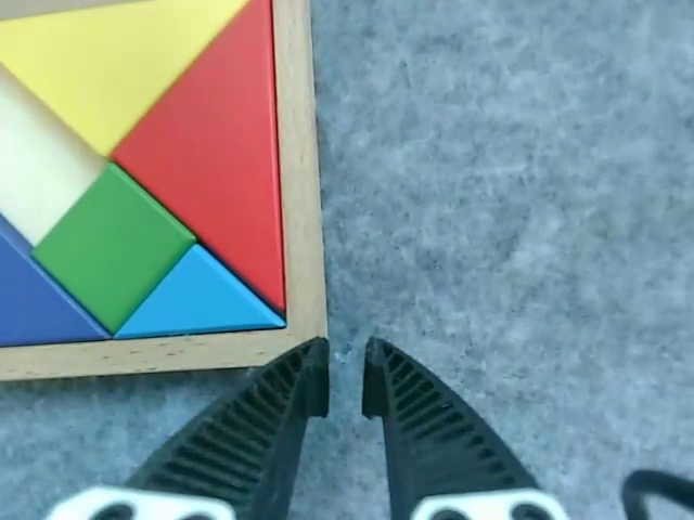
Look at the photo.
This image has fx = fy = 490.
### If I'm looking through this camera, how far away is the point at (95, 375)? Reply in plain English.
That's 5.7 inches.

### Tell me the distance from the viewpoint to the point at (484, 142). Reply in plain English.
Maybe 5.6 inches.

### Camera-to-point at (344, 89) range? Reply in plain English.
Approximately 5.9 inches.

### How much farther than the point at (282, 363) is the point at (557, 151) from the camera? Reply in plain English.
The point at (557, 151) is 1.1 inches farther back.

